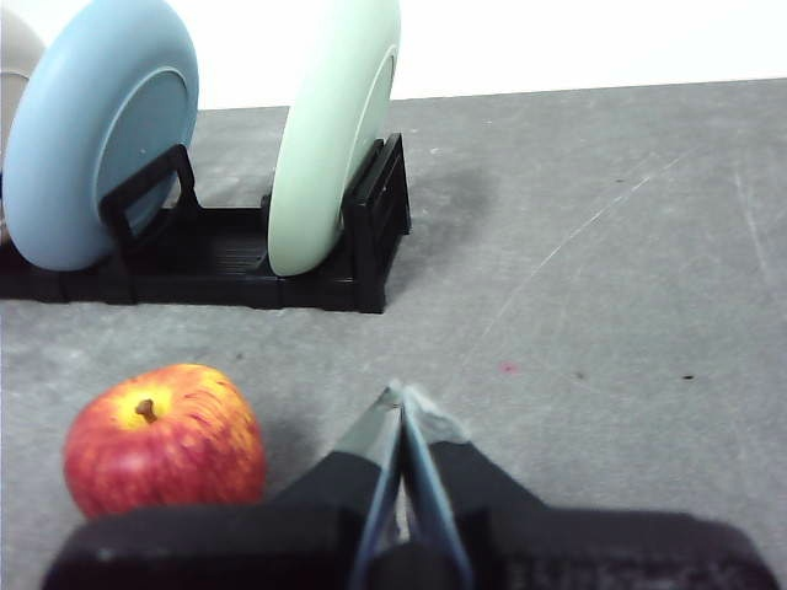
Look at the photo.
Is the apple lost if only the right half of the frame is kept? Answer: yes
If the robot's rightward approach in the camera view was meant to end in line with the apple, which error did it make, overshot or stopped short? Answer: overshot
